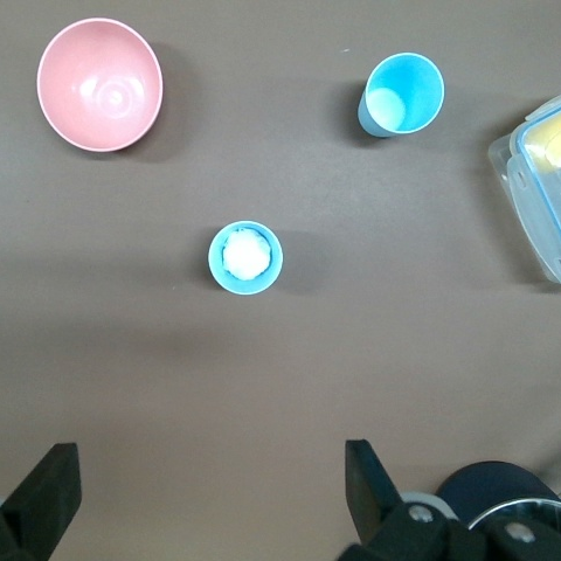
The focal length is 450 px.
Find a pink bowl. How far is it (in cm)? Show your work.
Position in the image: (98, 70)
Edge pixels: (37, 84), (161, 84)
Apparent size = 161 − 37 = 124 px
True size ≈ 13.2 cm
Distance from the camera = focal length × true size / apparent size = 450 × 13.2 / 124 = 47.9 cm
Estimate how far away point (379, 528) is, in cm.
10.5
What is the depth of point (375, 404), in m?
0.569
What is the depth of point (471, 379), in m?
0.560
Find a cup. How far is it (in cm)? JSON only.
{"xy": [402, 96], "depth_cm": 50.4}
